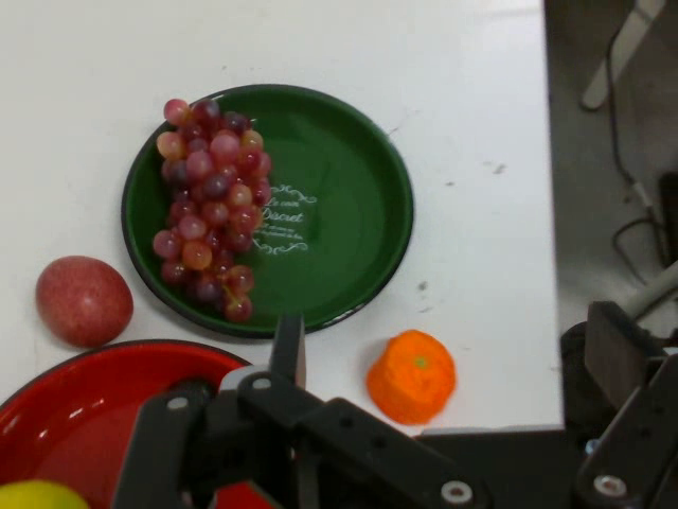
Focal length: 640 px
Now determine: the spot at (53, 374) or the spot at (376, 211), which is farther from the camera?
The spot at (376, 211).
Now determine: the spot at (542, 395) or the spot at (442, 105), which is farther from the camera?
The spot at (442, 105).
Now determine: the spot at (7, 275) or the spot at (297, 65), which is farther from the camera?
The spot at (297, 65).
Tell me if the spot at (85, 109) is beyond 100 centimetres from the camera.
No.
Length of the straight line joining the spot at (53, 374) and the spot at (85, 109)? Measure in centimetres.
23.8 centimetres.
